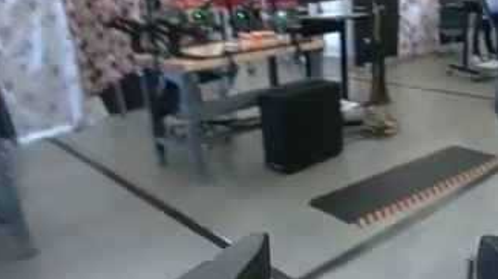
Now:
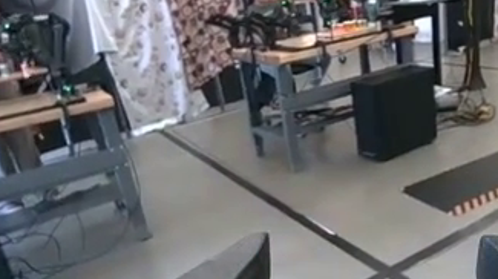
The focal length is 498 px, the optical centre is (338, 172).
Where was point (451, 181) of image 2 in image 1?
[356, 194]
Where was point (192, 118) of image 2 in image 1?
[88, 126]
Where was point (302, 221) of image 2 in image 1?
[205, 234]
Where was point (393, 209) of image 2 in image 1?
[298, 221]
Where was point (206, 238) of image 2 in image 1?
[100, 254]
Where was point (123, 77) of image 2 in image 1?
[8, 79]
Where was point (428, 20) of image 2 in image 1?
[336, 36]
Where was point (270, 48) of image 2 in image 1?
[175, 55]
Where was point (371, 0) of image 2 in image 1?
[280, 13]
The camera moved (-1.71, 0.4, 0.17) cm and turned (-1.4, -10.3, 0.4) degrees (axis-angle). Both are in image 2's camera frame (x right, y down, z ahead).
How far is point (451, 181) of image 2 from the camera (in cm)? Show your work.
Same point in image 1: (356, 194)
Lens distortion: small
Corrected for the turn = (356, 194) rotated by (1.4, 10.3, -0.4) degrees = (447, 182)
Disparity in x = 447 - 451 = -4 px, too small to triangulate
Depth by eye ≈ 302.2 cm
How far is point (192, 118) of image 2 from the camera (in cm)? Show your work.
Same point in image 1: (88, 126)
Lens distortion: small
Corrected for the turn = (88, 126) rotated by (1.4, 10.3, -0.4) degrees = (191, 119)
Disparity in x = 191 - 192 = -1 px, too small to triangulate
Depth by eye ≈ 497.9 cm
